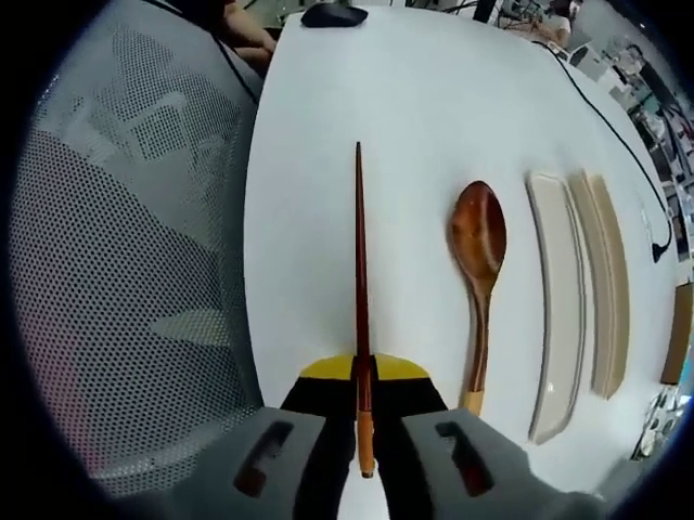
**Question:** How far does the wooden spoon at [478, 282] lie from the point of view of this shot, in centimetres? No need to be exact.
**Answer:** approx. 12 cm

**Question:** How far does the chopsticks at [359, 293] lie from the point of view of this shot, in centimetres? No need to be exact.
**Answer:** approx. 13 cm

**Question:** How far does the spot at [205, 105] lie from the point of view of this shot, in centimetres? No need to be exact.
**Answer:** approx. 15 cm

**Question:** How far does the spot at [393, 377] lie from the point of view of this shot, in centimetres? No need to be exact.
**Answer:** approx. 8 cm

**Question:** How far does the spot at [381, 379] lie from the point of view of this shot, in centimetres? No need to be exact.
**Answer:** approx. 8 cm

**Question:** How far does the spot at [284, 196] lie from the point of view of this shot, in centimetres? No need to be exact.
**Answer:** approx. 14 cm

